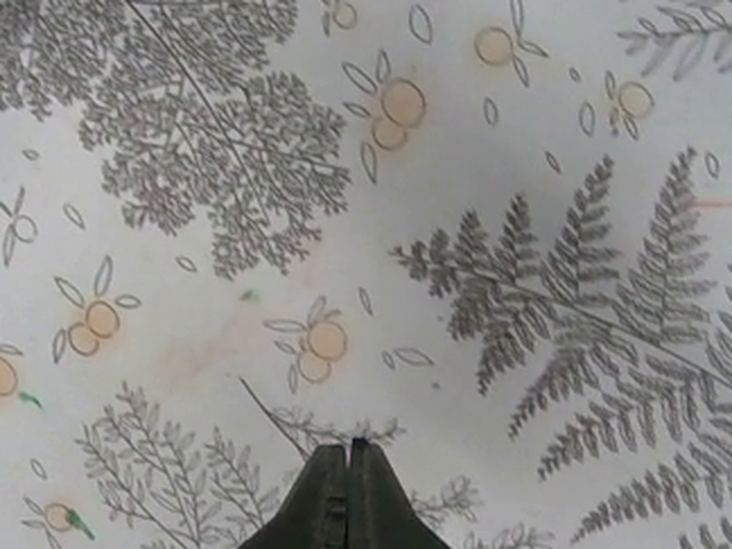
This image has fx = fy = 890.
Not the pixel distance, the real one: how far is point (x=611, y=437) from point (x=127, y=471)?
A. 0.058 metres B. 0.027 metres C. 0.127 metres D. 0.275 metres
C
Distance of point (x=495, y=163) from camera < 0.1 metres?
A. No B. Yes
A
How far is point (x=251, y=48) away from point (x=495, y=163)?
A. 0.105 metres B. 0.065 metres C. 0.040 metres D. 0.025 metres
B
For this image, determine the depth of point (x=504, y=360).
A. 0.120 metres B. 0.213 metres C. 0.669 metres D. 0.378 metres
B
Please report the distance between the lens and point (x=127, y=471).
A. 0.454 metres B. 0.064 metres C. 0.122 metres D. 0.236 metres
D
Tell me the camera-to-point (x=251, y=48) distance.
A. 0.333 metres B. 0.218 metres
B
